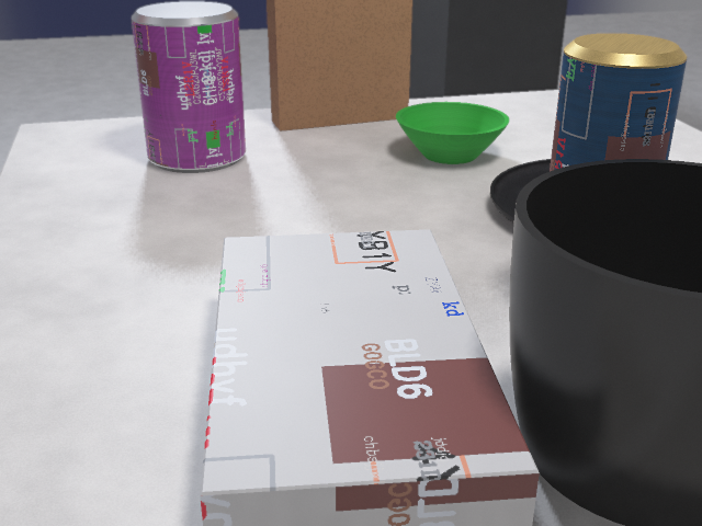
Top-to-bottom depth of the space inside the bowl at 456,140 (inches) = 1.0in
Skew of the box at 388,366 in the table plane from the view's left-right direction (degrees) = 84°
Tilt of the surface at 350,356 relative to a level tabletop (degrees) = 0°
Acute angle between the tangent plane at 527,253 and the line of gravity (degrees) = 0°
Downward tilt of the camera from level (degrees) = 27°
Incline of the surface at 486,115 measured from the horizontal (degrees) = 57°
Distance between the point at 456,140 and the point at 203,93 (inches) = 7.1in
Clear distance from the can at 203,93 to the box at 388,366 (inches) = 7.6in
